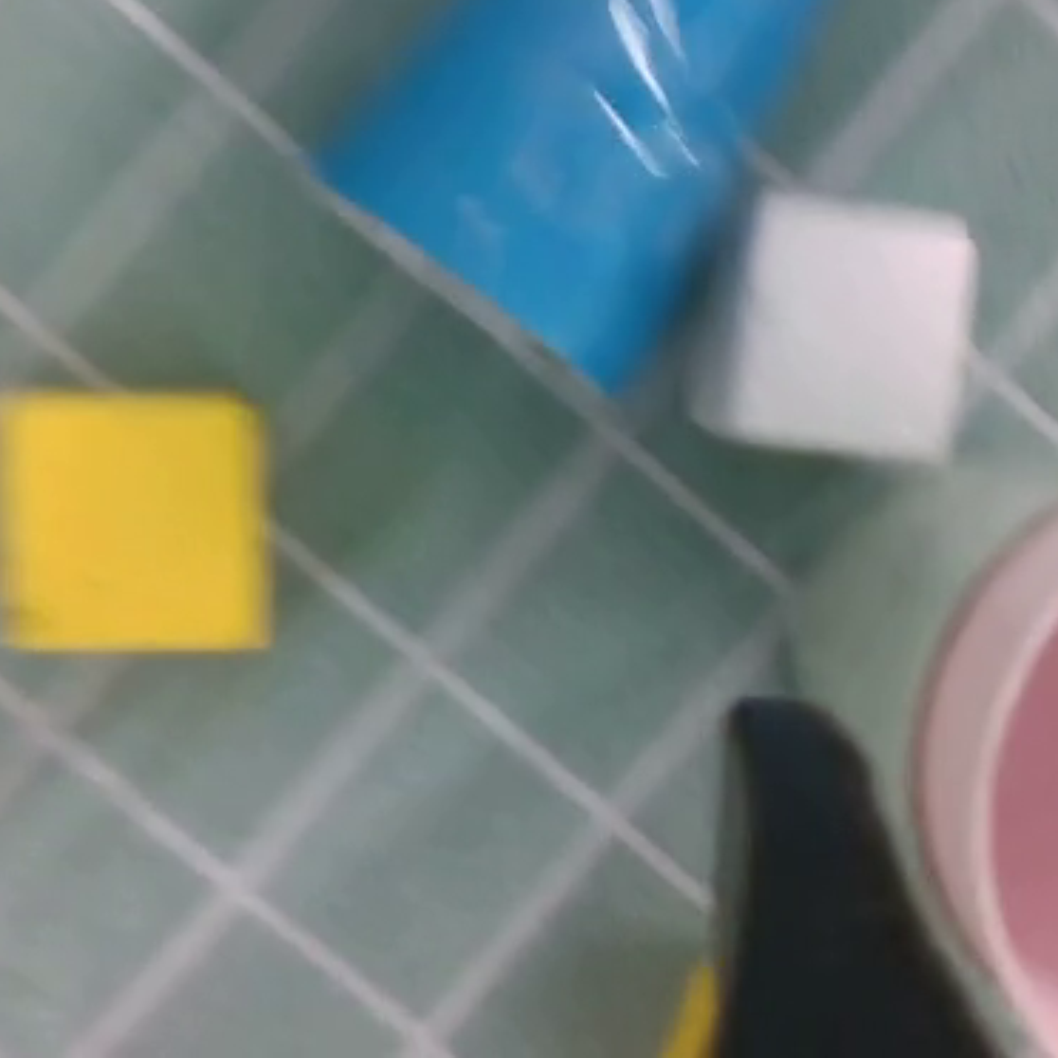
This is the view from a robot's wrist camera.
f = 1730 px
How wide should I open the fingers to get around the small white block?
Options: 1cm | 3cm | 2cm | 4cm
4cm
